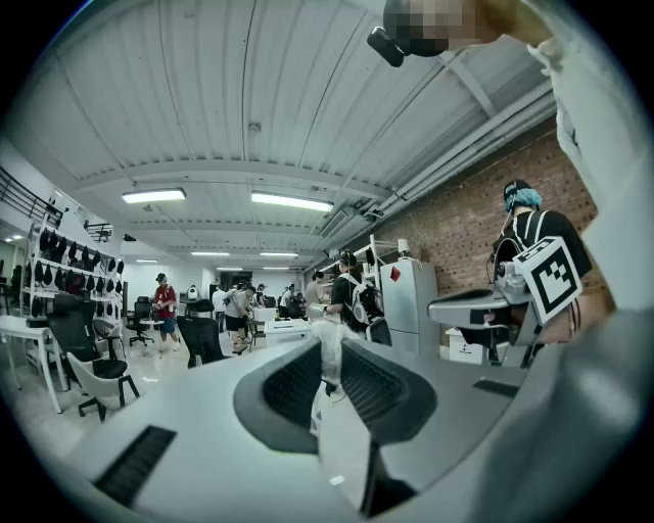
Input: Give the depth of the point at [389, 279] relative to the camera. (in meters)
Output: 1.9
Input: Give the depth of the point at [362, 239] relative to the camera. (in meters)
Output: 3.5
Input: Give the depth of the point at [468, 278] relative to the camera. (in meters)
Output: 1.4
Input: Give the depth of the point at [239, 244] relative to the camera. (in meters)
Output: 4.4
